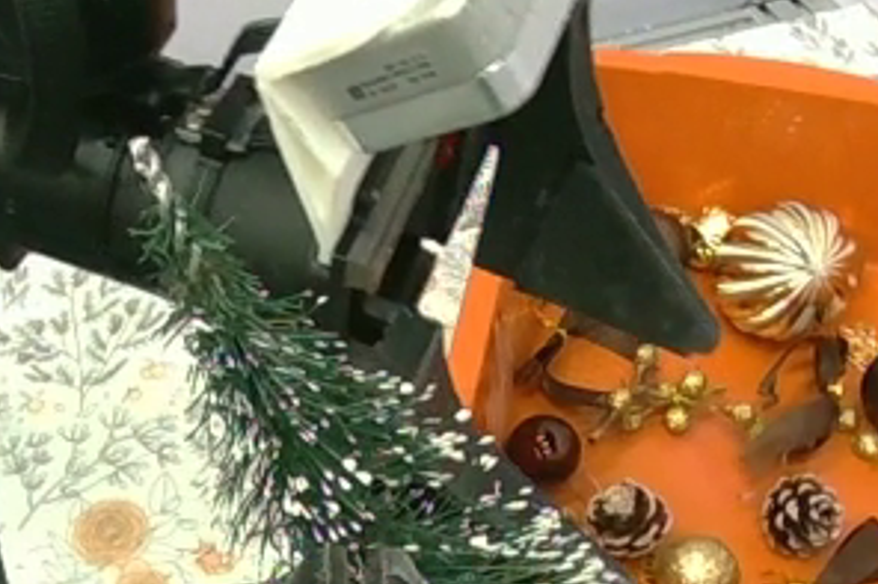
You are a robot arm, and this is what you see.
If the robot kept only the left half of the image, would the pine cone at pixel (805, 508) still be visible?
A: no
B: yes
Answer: A: no
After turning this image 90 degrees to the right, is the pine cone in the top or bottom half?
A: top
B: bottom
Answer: B: bottom
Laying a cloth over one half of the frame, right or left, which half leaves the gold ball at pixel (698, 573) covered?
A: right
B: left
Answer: A: right
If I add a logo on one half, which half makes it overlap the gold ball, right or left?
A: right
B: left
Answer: A: right
